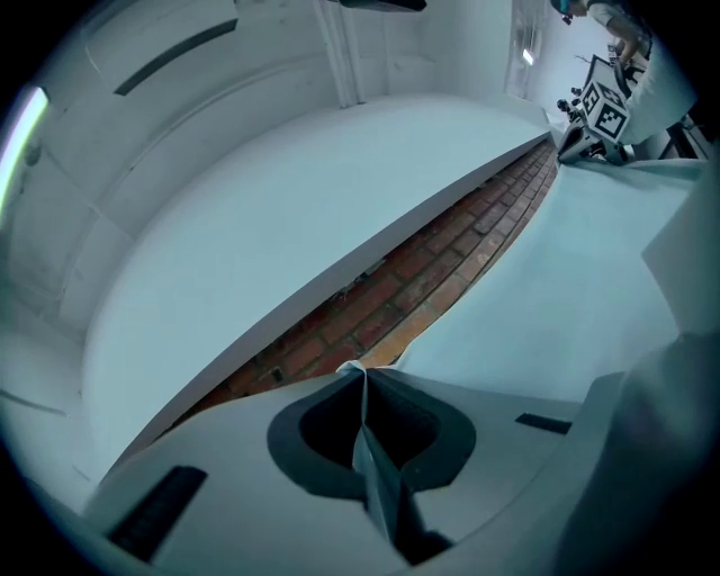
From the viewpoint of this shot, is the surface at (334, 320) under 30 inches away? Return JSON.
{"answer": true}
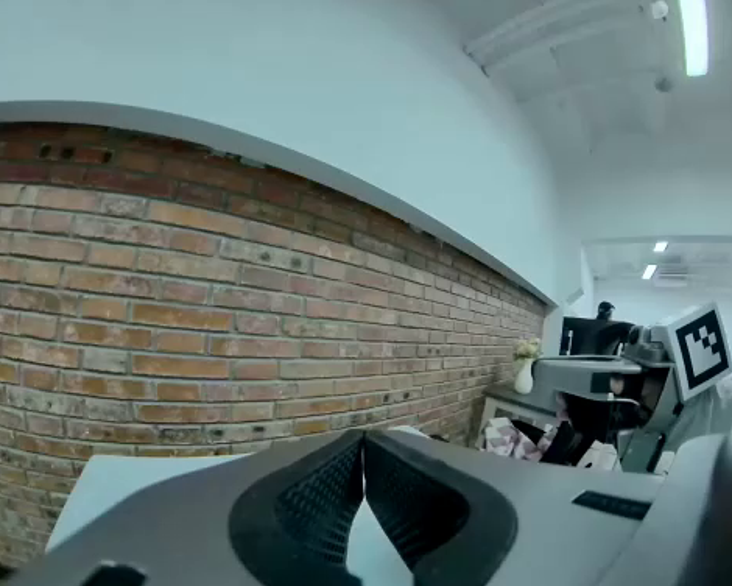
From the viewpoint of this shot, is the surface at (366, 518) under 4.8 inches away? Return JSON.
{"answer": false}
